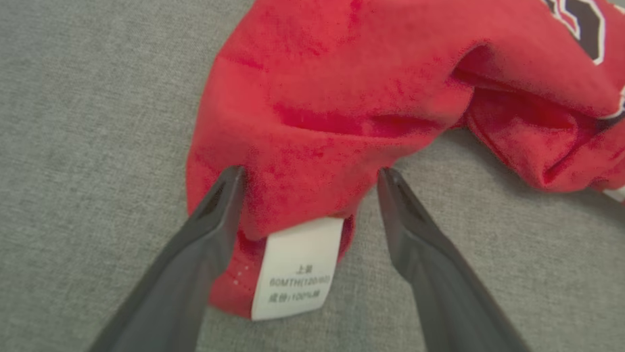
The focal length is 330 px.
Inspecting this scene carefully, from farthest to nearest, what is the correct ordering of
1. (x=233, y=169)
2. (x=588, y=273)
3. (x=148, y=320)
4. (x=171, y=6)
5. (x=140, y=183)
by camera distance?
(x=171, y=6) > (x=588, y=273) > (x=140, y=183) > (x=233, y=169) > (x=148, y=320)

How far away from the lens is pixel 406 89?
4.01 inches

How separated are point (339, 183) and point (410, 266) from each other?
0.109ft

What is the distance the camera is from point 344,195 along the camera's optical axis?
10.6 centimetres

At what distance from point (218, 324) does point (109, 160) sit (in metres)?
0.073

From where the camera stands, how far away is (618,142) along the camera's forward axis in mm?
136

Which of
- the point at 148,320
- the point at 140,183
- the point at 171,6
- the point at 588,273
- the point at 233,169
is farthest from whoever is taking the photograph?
the point at 171,6

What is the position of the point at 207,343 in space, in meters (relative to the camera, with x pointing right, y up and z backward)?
(-0.034, -0.054, -0.106)

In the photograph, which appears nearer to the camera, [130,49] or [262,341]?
[262,341]

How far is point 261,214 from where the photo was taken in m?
0.103

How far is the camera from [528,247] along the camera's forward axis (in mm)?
141

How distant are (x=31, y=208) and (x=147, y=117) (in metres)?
0.052

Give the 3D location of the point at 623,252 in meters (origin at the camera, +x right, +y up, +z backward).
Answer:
(0.141, -0.035, -0.149)

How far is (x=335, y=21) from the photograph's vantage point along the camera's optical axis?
12.3cm

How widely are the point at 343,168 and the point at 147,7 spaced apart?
13.8cm

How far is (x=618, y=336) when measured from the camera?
0.435 feet

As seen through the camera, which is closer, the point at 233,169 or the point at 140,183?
the point at 233,169

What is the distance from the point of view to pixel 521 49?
10.3 centimetres

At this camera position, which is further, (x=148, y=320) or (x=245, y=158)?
(x=245, y=158)

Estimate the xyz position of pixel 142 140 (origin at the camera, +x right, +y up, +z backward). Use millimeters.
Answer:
(-68, 14, -128)

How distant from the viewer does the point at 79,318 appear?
0.102 m

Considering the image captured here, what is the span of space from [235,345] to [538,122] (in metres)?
0.145

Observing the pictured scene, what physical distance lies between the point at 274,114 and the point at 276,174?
0.022 metres
